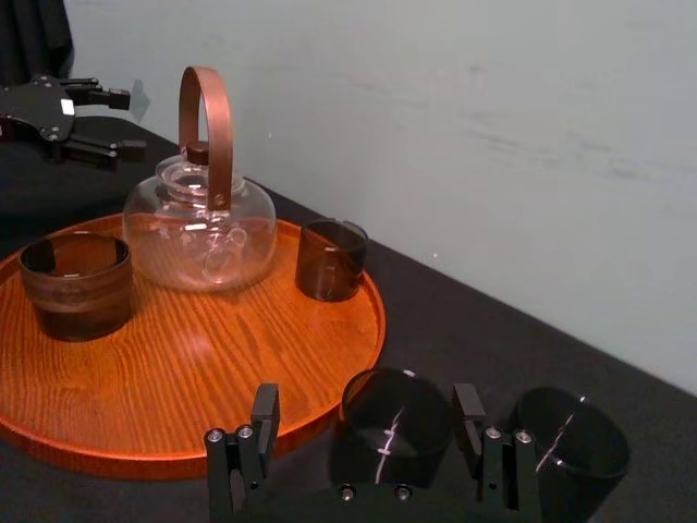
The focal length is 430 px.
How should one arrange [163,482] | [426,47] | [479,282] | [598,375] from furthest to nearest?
[479,282], [426,47], [598,375], [163,482]

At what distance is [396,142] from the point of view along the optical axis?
50.8cm

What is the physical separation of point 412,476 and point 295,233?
0.34 meters

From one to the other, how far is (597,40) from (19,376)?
0.51 metres

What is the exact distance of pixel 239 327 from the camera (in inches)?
14.38

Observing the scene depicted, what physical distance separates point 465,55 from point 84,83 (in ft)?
1.22

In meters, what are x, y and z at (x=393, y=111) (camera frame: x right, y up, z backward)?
(0.050, 0.182, -0.499)

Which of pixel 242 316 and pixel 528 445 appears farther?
pixel 242 316

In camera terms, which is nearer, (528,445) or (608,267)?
(528,445)

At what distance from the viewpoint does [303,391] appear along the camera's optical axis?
0.32 meters

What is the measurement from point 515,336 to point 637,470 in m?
0.15

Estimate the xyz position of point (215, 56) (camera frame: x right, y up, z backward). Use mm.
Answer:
(-207, 323, -649)

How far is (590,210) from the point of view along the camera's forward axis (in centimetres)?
40.5

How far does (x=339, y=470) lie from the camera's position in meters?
0.25

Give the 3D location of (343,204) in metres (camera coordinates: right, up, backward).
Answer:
(-0.010, 0.087, -0.585)

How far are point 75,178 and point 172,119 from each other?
0.809ft

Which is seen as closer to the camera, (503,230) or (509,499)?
(509,499)

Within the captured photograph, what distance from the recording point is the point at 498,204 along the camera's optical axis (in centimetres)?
45.7

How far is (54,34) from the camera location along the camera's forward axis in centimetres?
85.7

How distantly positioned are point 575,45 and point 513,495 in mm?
383

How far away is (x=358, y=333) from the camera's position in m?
0.38

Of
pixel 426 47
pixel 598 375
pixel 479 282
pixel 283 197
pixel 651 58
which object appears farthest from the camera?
pixel 283 197

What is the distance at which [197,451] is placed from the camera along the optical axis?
0.793 feet
